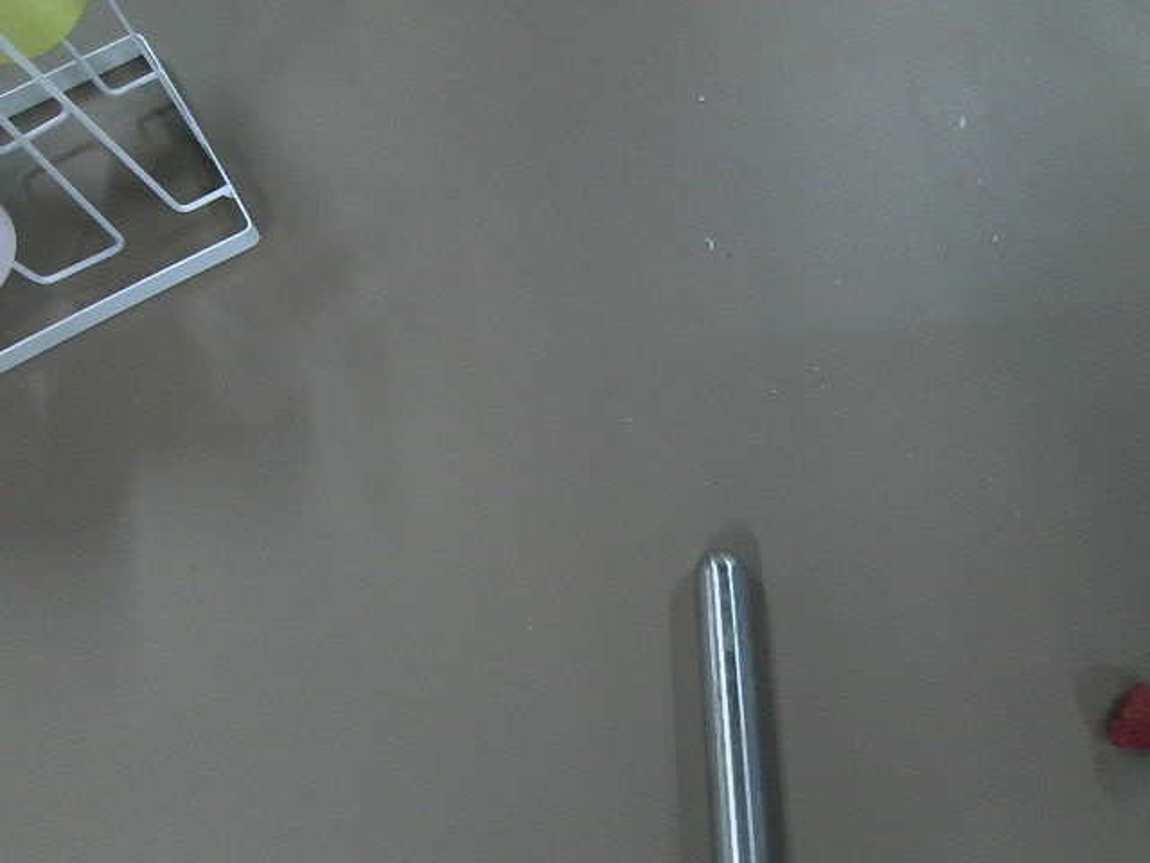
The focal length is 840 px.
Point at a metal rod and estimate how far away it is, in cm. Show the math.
Position in the image: (728, 648)
Edges: (706, 710), (755, 707)
Apparent span = sqrt((755 - 706)^2 + (710 - 707)^2) = 49 px
Physical span: about 2.1 cm
Depth = focal length * physical span / apparent span = 840 * 2.1 / 49 = 36.0 cm
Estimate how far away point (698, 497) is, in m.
0.399
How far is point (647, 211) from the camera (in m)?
0.433
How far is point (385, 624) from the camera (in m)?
0.375
